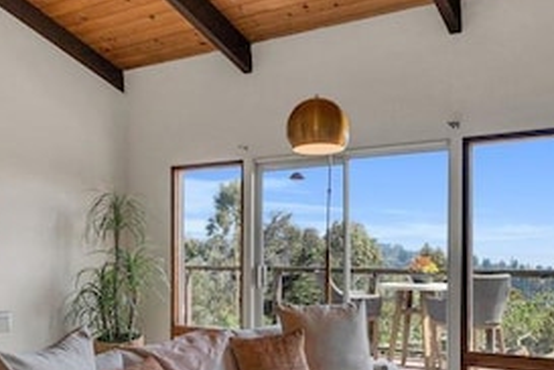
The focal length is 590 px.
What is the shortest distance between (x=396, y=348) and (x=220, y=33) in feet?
9.48

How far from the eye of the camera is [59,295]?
17.7 feet

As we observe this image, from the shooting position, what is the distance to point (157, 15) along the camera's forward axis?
5.13 metres

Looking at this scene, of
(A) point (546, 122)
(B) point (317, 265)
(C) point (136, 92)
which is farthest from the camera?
(C) point (136, 92)

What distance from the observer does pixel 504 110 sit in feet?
13.2

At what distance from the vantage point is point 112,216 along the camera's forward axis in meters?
5.79

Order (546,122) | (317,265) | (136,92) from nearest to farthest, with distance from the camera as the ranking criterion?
(546,122) → (317,265) → (136,92)

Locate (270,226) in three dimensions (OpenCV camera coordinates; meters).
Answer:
(-0.03, 0.38, 5.19)

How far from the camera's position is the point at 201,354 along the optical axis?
2679mm

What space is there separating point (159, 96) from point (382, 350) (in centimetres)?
314

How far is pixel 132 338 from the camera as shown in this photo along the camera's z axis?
17.3 ft

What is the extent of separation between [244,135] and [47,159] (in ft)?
5.57

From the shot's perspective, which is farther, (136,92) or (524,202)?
(136,92)

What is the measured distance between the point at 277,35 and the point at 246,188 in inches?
51.1

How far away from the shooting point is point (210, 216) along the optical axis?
5.62m

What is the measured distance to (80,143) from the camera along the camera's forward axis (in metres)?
5.67

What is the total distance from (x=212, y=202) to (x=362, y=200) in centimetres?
155

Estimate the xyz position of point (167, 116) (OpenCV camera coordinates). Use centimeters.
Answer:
(-99, -61, 579)

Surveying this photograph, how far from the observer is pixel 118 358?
2.33 metres

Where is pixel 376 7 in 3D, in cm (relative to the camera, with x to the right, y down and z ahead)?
(76, -131, 455)

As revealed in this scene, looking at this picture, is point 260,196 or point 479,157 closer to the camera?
point 479,157

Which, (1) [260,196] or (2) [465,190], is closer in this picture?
(2) [465,190]

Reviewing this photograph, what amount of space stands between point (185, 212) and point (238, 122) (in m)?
1.07
